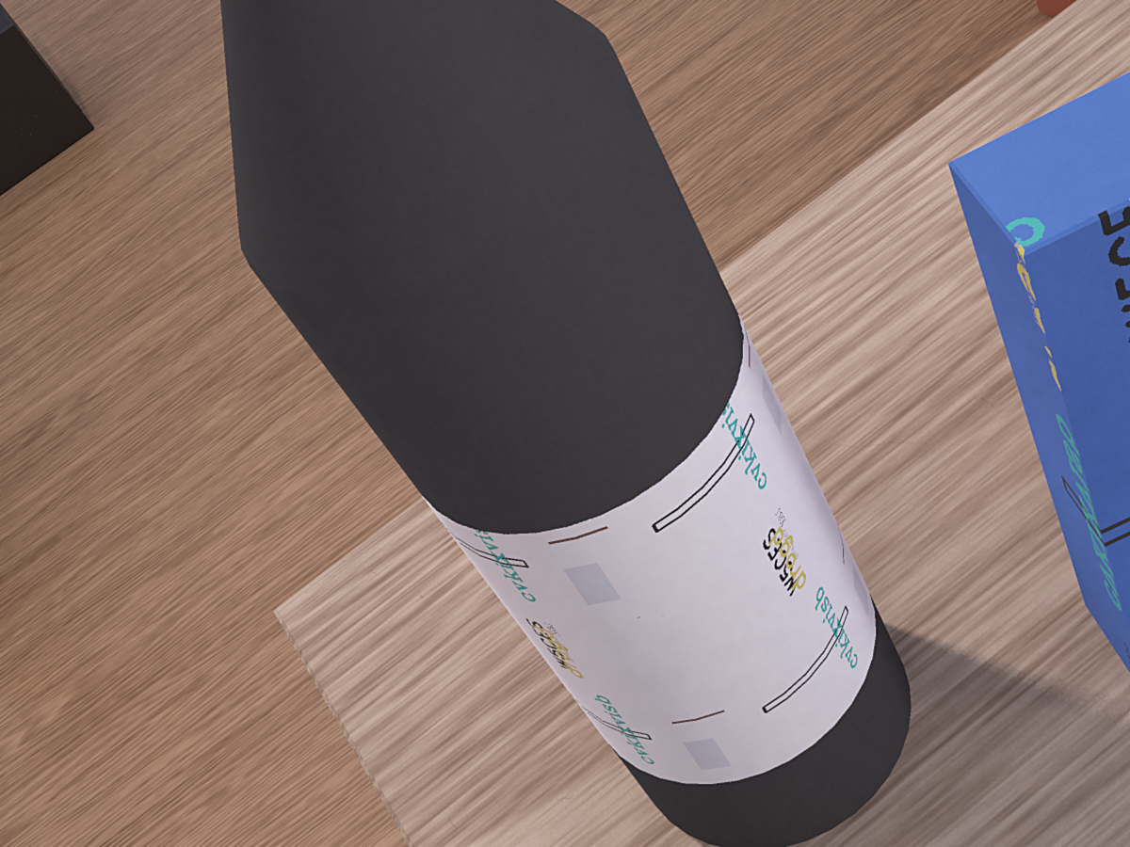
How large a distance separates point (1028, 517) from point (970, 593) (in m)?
0.032

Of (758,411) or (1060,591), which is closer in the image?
(758,411)

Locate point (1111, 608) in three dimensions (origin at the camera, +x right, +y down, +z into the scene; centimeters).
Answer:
(14.6, 4.9, 41.0)

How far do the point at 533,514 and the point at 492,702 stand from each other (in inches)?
7.83

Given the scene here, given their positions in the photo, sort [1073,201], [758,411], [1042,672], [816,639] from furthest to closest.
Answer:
[1042,672] → [816,639] → [758,411] → [1073,201]

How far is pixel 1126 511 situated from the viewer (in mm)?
369

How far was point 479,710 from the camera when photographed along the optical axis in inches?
20.50

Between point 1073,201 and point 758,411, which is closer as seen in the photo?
point 1073,201

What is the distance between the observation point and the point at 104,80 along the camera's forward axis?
267.7 cm

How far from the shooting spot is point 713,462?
34.5 centimetres

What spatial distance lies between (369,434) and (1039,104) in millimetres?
1198

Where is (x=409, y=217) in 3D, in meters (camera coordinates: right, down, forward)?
(-0.029, -0.038, 0.285)

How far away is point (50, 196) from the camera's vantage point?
2.461 meters

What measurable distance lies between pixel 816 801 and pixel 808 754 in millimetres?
22

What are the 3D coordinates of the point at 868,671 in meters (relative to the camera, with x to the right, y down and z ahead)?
(0.083, 0.068, 0.422)

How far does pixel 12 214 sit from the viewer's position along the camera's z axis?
2474mm

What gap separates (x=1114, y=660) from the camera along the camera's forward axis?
0.438m

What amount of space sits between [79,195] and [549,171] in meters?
2.286

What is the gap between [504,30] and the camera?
288 mm

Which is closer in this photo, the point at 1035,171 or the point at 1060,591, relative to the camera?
the point at 1035,171

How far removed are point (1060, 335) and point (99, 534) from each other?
162.8cm

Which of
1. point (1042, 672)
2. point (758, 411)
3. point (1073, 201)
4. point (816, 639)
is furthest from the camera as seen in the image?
point (1042, 672)

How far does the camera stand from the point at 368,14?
276mm
